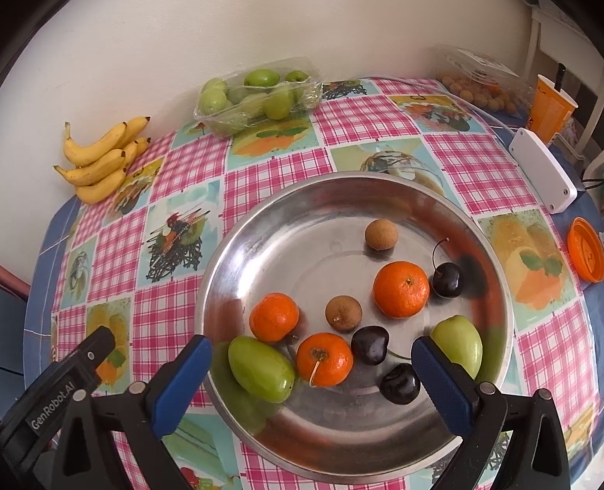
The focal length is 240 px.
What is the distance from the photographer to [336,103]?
32.1 centimetres

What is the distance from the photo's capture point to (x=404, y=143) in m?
0.250

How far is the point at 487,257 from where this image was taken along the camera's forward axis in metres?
0.143

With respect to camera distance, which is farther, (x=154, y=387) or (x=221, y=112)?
(x=221, y=112)

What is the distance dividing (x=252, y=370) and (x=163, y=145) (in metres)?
0.425

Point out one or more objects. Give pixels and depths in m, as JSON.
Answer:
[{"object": "steel tray", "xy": [497, 265], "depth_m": 0.136}]

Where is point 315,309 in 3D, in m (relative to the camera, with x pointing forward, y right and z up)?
(0.182, 0.010, -0.050)

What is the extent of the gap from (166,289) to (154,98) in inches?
14.59

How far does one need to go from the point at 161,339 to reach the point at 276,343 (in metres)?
0.122

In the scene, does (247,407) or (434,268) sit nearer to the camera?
(247,407)

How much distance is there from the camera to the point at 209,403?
158mm

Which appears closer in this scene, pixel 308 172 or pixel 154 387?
pixel 154 387

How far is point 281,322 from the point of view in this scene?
0.498 ft

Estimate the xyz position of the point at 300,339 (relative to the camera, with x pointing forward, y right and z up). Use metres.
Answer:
(0.172, -0.001, -0.072)

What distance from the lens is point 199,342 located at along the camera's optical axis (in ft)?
0.299

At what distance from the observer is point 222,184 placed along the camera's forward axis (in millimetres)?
270

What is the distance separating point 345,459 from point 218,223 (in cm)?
24.1

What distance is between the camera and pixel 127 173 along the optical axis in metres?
0.364
